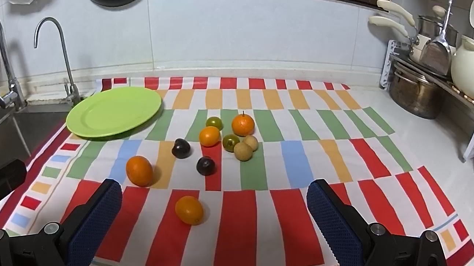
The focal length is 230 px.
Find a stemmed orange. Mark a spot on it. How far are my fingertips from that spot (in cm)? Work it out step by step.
Where the fingertips would meet: at (216, 175), depth ~ 12.9 cm
Stemmed orange: at (243, 124), depth ~ 38.5 cm
Forward = object depth - fingertip depth = 38.5 - 12.9 = 25.6 cm
Right of the fingertips ~ 4.8 cm
Down from the fingertips ~ -1.7 cm
Distance = sqrt(forward**2 + right**2 + down**2) = sqrt(25.6**2 + 4.8**2 + (-1.7)**2) = 26.1 cm
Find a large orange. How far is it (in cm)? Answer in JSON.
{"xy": [139, 170], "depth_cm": 27.9}
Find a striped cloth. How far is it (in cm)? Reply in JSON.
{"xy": [248, 228], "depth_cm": 23.6}
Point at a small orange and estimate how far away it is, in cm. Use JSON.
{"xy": [189, 209], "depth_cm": 23.5}
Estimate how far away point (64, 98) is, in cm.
57.6
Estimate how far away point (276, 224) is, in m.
0.237
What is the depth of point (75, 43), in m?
0.564
